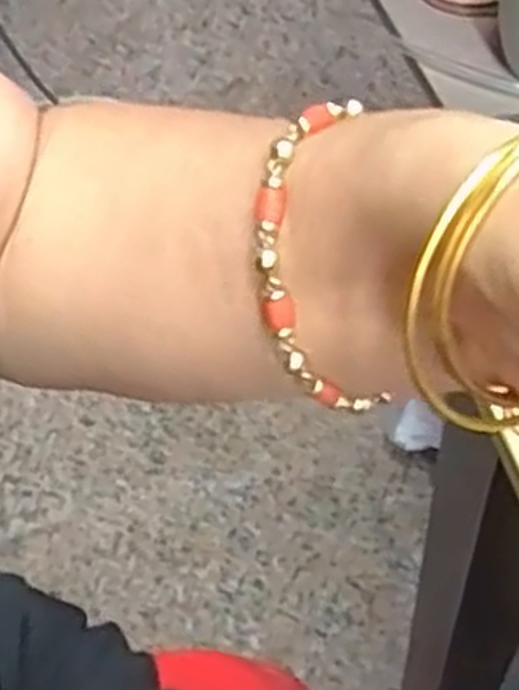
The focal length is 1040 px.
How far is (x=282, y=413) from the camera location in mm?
1167

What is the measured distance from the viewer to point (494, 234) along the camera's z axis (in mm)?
163

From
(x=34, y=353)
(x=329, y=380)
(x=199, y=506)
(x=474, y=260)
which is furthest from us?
(x=199, y=506)

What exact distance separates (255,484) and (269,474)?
1.9 centimetres

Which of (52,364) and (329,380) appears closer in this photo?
(329,380)

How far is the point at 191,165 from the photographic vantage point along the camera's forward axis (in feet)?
0.850

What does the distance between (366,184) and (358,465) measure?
94.9 centimetres

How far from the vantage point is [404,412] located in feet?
3.521

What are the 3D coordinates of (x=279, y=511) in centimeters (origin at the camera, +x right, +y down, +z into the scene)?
(2.3, 17.3, 110.9)

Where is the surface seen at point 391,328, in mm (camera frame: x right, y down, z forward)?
(28, -3, 216)

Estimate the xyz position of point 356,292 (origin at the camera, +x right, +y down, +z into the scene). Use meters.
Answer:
(0.020, -0.011, 0.216)

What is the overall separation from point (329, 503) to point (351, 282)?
914mm

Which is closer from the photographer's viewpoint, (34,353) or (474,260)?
(474,260)

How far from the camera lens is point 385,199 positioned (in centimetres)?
19.8

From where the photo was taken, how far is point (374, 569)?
1064 mm

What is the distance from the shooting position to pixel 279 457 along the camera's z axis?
1145mm

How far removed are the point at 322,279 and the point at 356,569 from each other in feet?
2.886

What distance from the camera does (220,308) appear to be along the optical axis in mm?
251

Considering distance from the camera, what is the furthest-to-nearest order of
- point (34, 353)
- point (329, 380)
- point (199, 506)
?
point (199, 506) > point (34, 353) > point (329, 380)

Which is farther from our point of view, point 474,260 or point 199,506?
point 199,506

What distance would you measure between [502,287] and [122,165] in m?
0.146

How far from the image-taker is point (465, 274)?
0.172m

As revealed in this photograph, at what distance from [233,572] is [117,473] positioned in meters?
0.173
